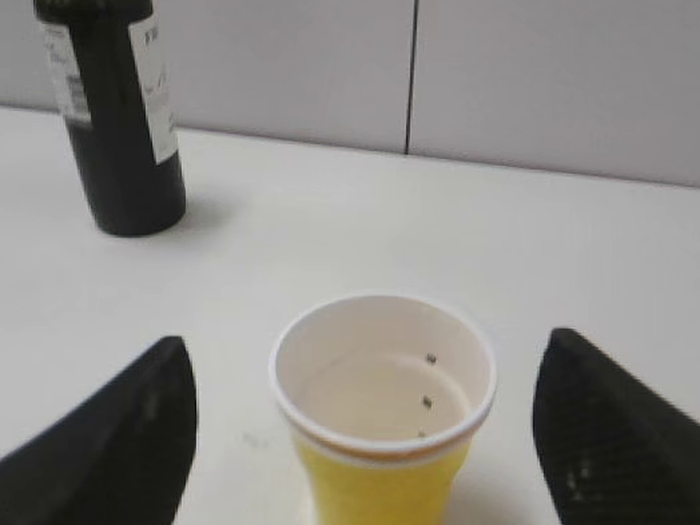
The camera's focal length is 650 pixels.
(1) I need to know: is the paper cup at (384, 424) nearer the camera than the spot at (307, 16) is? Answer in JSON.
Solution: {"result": true}
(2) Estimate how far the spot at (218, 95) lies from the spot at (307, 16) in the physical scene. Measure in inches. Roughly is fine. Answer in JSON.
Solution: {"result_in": 4}
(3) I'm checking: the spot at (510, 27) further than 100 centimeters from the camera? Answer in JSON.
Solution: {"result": false}
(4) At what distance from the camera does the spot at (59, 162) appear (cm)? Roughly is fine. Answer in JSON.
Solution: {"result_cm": 47}
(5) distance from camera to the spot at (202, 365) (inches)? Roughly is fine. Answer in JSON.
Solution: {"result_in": 12}
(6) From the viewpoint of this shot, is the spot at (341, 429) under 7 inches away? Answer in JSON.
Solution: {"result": false}
